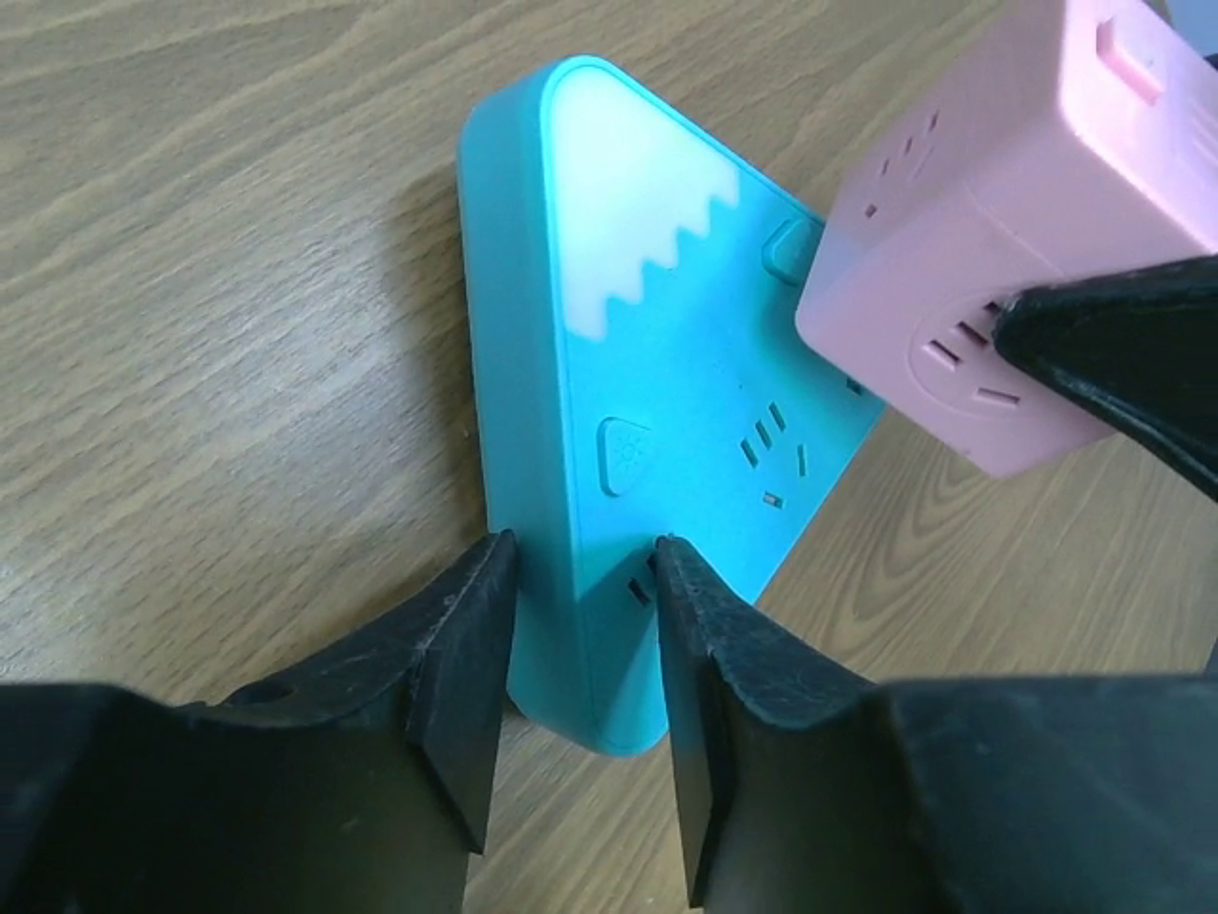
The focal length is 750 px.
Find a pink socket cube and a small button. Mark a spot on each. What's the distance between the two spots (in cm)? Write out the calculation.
Pink socket cube: pixel (1055, 160), depth ~ 10.4 cm
Small button: pixel (788, 252), depth ~ 17.2 cm
Offset across the image ~ 2.3 cm
Depth offset = 17.2 - 10.4 = 6.8 cm
Straight-line distance = sqrt(offset across the image**2 + depth offset**2) = sqrt(2.3**2 + 6.8**2) = 7.2 cm
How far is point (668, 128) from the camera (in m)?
0.148
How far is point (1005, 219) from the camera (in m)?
0.113
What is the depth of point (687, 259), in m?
0.154
